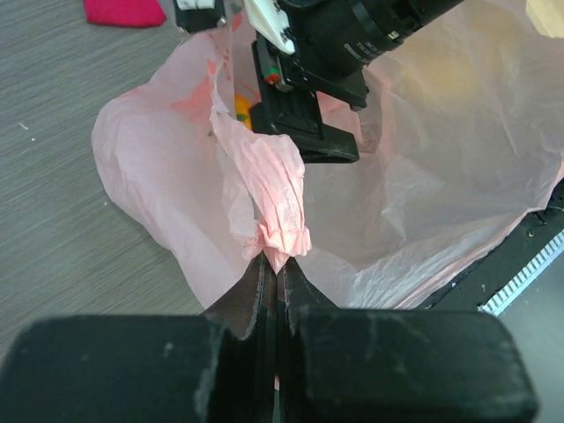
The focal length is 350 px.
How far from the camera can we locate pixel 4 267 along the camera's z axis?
13.25 inches

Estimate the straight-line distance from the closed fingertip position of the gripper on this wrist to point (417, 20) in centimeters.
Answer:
14.5

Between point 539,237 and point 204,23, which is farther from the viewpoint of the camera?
point 539,237

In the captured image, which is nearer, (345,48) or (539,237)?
(345,48)

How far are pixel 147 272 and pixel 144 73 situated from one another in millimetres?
229

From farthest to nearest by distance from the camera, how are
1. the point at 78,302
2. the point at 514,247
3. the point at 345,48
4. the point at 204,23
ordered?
the point at 514,247, the point at 78,302, the point at 345,48, the point at 204,23

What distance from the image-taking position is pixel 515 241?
0.479 m

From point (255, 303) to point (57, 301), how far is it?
342 millimetres

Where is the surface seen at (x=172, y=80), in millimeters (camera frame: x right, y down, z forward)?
(-121, -146, 378)

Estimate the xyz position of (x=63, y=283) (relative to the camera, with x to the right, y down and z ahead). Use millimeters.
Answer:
(-222, 71, 346)

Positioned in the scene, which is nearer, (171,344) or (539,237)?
(171,344)

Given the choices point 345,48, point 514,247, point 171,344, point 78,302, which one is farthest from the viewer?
point 514,247

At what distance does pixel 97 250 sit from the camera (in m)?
0.358

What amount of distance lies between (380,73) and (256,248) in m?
0.293

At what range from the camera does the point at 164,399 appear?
29 millimetres

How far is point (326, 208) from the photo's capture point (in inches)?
15.59

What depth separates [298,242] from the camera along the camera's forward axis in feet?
0.414

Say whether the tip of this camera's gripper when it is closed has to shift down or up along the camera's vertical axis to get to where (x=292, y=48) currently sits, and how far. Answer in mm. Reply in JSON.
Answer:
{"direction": "up", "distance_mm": 111}

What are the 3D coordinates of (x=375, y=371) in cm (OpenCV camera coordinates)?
(0.8, 1.4, 3.1)

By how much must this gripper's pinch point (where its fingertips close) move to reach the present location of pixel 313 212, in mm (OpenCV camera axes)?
(38, -19, 247)

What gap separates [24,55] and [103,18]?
0.094 metres

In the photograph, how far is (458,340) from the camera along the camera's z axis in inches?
1.27

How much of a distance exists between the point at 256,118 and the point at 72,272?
27.5cm

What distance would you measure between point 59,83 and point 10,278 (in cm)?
21.3

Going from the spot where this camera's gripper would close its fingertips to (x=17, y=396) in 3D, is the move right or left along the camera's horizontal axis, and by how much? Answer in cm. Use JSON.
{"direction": "left", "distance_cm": 1.9}

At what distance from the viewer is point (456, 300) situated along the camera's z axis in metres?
0.442

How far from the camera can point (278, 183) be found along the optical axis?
128 mm
